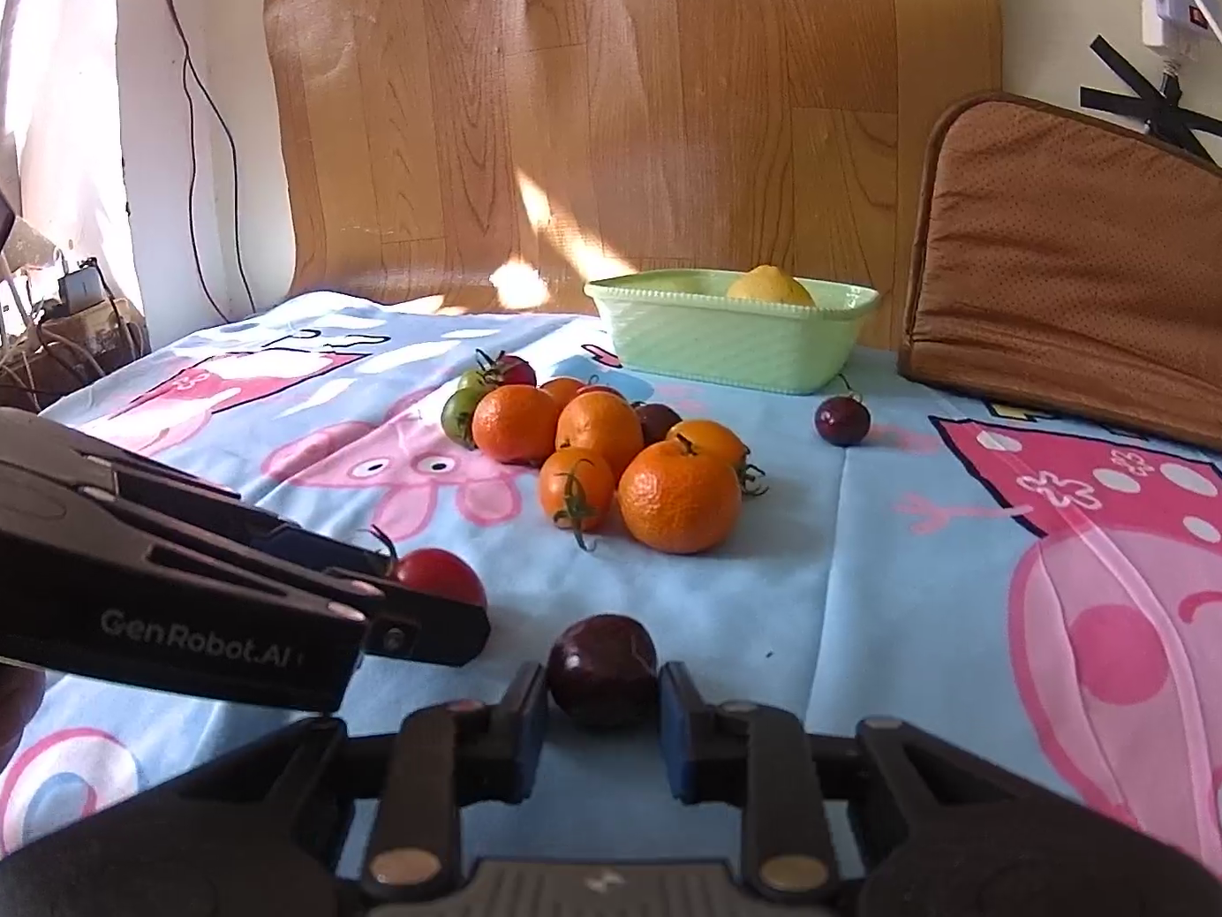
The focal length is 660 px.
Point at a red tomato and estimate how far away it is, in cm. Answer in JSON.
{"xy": [435, 572], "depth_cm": 17.6}
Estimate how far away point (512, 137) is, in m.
0.543
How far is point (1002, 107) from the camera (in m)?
0.361
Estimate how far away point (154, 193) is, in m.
0.610
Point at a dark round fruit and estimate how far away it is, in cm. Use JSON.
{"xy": [602, 671], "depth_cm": 13.3}
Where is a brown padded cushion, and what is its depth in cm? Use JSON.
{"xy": [1097, 272], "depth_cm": 38.7}
